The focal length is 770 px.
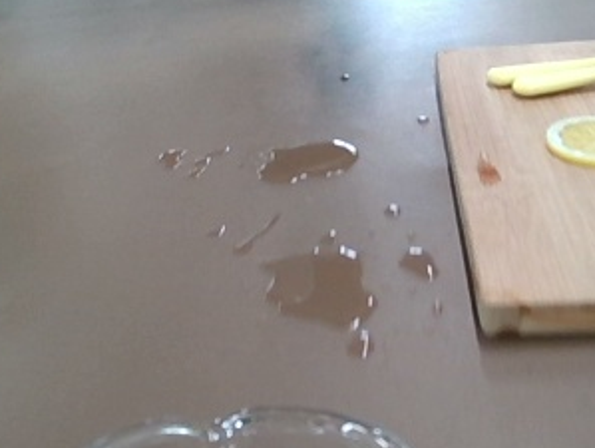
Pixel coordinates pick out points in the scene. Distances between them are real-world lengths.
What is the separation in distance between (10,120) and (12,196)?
0.471ft

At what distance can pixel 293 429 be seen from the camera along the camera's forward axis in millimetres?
187

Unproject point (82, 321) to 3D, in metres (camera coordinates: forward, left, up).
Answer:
(0.369, 0.102, -0.046)

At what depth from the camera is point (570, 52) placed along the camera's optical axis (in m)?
0.56

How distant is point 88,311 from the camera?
37.5 cm

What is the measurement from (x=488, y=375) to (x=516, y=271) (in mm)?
52

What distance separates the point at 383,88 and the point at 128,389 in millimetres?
342

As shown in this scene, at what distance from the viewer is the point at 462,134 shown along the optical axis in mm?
457

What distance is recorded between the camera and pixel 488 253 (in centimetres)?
34.4

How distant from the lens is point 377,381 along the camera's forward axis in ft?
1.01

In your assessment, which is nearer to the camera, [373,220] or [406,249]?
[406,249]

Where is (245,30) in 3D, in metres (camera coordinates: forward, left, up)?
(0.761, 0.050, 0.189)

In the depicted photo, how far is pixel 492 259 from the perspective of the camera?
0.34 m

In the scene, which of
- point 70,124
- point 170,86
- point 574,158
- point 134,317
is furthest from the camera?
point 170,86

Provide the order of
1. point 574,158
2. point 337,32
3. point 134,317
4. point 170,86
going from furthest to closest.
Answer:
1. point 337,32
2. point 170,86
3. point 574,158
4. point 134,317

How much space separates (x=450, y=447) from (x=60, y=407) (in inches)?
6.25

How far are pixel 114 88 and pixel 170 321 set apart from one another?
13.72 inches

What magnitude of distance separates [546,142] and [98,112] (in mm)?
349

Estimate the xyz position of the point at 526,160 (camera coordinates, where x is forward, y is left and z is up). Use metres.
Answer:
(0.420, -0.126, 0.035)

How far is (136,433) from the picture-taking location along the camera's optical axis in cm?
20.6

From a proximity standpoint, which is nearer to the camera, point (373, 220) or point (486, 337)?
point (486, 337)

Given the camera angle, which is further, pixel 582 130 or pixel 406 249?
pixel 582 130

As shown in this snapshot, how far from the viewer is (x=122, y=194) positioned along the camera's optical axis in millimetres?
481
